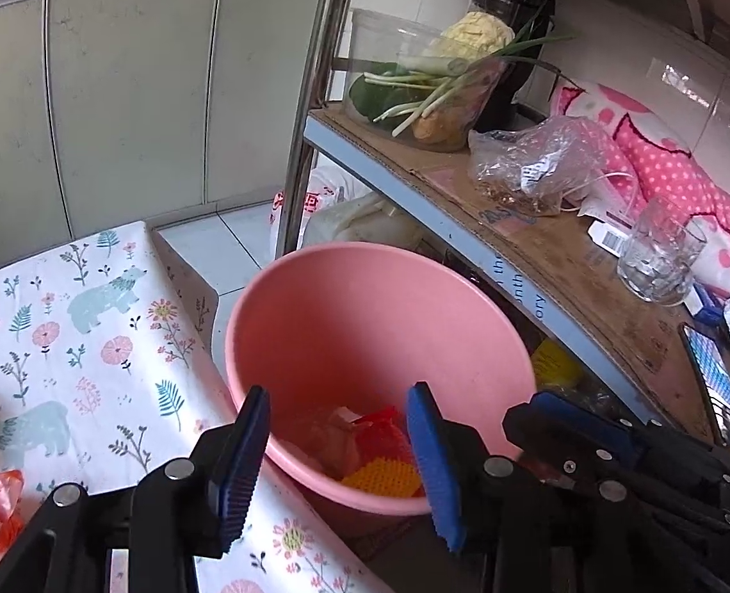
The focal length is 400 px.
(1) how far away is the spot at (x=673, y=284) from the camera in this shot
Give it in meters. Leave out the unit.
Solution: 0.302
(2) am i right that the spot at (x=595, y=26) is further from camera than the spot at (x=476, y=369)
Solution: Yes
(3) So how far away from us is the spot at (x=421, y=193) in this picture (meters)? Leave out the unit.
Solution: 0.419
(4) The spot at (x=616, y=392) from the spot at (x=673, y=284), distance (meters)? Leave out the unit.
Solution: 0.122
